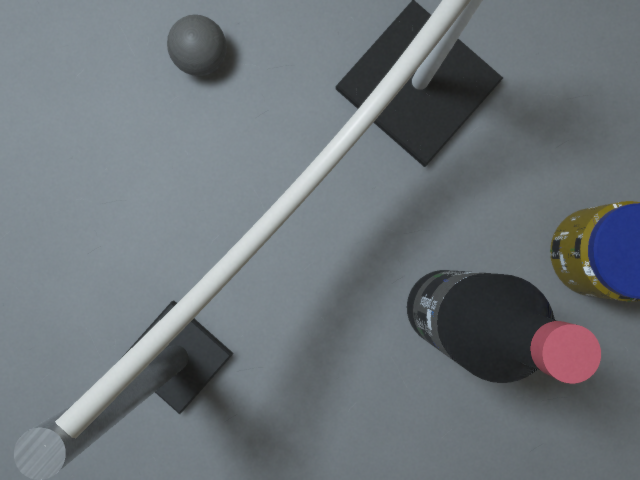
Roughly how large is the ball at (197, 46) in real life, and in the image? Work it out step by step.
Actual span ≈ 5.4 cm
Endpoints: (197, 15), (197, 75)
Apparent span = 75 - 15 = 60 px
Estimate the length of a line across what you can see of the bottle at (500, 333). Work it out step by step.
Actual span ≈ 7.4 cm
Endpoints: (472, 373), (534, 286)
Apparent span = sqrt((534 - 472)^2 + (373 - 286)^2) = 107 px
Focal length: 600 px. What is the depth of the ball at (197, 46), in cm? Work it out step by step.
Depth = focal length * actual span / apparent span = 600 * 5.4 / 60 = 54.0 cm
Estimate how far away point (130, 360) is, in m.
0.338
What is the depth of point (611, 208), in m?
0.536
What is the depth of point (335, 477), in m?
0.602
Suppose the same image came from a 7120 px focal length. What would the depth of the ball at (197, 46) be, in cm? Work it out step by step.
Depth = focal length * actual span / apparent span = 7120 * 5.4 / 60 = 640.8 cm
